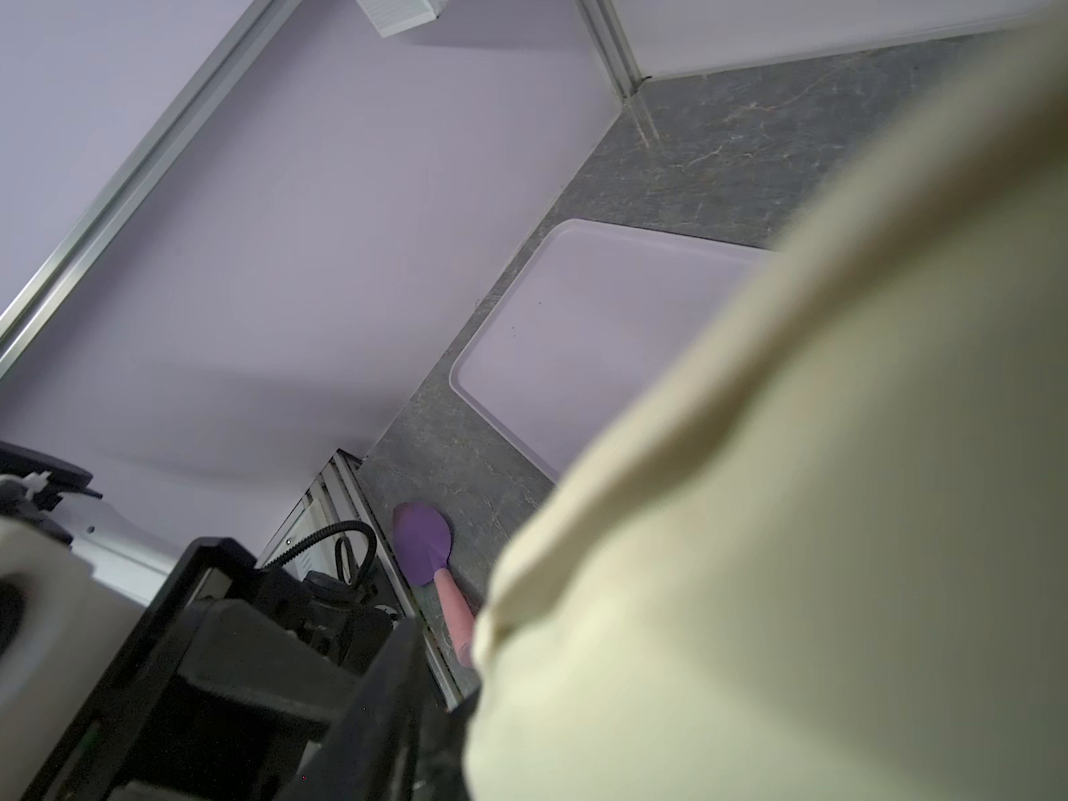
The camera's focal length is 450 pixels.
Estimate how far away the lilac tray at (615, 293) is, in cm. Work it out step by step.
True size ≈ 27.9 cm
Edge pixels: (492, 425), (669, 234)
Size in pixels = √((669 - 492)² + (425 - 234)²) = 260 px
Distance from the camera = focal length · true size / size in pixels = 450 · 27.9 / 260 = 48.3 cm
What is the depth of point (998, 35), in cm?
37.9
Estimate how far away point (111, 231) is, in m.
0.46
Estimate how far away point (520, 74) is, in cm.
64.5
